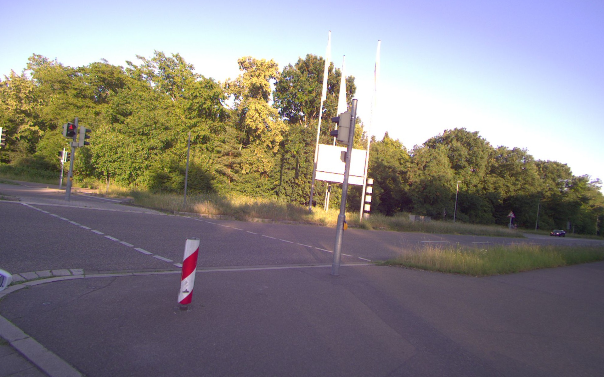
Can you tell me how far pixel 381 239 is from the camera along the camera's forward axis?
47.2 ft

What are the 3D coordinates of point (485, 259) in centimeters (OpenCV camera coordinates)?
(524, 195, 882)

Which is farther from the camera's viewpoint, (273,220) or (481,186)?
(481,186)

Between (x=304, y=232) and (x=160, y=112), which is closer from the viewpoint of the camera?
(x=304, y=232)

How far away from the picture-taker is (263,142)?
41426mm

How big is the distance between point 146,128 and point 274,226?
1110 inches

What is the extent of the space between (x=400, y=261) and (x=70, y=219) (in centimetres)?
940

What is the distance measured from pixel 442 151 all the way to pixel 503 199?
28.8 meters

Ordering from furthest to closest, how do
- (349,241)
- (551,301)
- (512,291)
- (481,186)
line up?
(481,186) > (349,241) > (512,291) > (551,301)

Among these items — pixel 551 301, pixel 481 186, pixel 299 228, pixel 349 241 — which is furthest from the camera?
pixel 481 186

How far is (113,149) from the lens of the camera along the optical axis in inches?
1267

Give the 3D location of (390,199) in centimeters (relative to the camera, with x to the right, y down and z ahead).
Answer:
(1866, 233, 6546)

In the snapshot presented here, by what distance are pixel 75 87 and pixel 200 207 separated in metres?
36.8

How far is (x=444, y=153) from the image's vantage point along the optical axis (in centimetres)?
6177

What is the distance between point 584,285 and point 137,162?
3624cm

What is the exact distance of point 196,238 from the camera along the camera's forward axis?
8.49 meters

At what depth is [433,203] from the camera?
6626cm

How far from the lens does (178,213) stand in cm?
1312

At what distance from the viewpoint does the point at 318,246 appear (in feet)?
32.9

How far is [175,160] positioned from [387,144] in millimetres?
56158

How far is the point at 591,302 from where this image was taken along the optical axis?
20.9ft

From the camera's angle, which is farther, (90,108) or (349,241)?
(90,108)

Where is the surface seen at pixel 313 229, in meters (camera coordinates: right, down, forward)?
(0.53, 1.85, 14.64)
